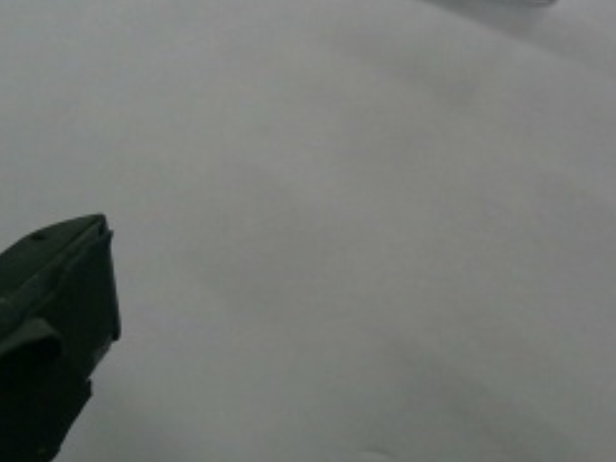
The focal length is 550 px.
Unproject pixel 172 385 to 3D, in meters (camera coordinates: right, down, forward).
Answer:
(-0.041, 0.047, 0.171)

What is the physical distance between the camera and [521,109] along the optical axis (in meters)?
0.19

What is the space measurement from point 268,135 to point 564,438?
137 mm

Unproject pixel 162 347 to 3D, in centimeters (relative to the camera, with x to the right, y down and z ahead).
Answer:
(-4.6, 3.7, 17.7)

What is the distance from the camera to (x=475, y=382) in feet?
0.51

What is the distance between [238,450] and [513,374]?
0.08 meters

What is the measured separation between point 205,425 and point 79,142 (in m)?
0.12

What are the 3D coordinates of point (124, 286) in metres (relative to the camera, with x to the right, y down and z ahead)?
(-0.062, 0.019, 0.188)

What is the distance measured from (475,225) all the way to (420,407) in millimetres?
60

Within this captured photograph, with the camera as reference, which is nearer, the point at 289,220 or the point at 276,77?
the point at 289,220

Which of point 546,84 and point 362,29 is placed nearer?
point 546,84

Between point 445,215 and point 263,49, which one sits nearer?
point 445,215

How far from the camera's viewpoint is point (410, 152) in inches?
7.56

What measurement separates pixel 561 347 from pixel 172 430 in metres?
0.12

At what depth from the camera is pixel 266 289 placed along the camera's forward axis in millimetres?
179

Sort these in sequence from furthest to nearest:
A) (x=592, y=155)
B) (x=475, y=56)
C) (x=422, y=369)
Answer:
(x=475, y=56) > (x=592, y=155) > (x=422, y=369)

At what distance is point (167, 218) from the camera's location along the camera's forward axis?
197mm

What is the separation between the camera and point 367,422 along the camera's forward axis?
0.514 feet

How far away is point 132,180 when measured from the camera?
0.21m

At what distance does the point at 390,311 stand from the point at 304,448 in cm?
4.7

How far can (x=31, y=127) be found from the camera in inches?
8.92

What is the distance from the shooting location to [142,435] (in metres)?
0.17

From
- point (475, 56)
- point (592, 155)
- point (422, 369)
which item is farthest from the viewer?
point (475, 56)
